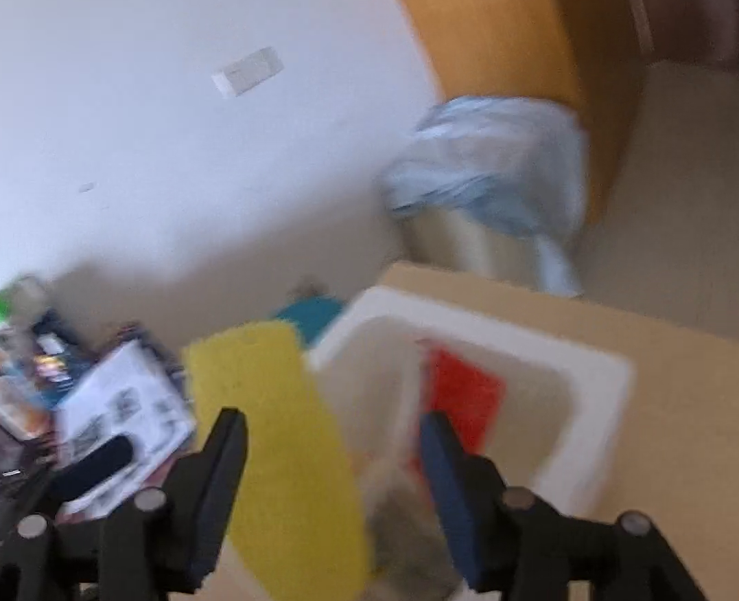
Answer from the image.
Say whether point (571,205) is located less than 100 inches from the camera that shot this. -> yes
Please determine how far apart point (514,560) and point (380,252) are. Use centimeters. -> Close to 144.2 centimeters.
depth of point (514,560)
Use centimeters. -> Roughly 6.3 centimeters from the viewpoint.
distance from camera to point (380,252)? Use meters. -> 1.489 meters.
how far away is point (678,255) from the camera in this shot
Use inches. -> 49.9 inches from the camera.
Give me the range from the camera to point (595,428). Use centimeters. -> 14.5 centimeters or so.
